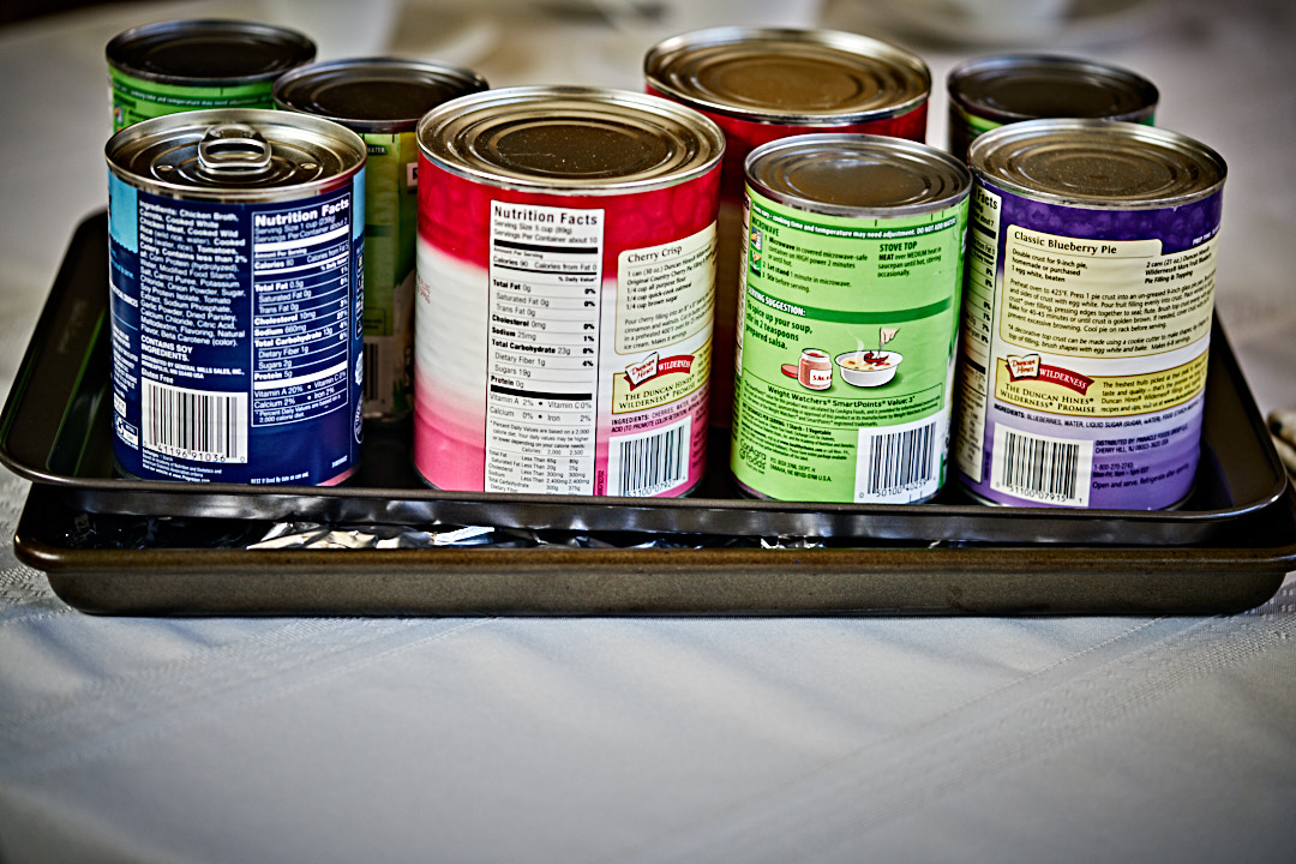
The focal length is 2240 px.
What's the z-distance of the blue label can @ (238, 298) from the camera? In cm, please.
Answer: 64.1 centimeters
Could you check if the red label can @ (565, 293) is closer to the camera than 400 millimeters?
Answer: No
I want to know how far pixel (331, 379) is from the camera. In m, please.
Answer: 0.671 meters
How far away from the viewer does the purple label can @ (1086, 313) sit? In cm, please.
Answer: 65.9 centimeters
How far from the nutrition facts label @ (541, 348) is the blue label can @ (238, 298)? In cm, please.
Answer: 8.9 centimeters
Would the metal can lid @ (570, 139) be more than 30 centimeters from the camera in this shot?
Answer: Yes
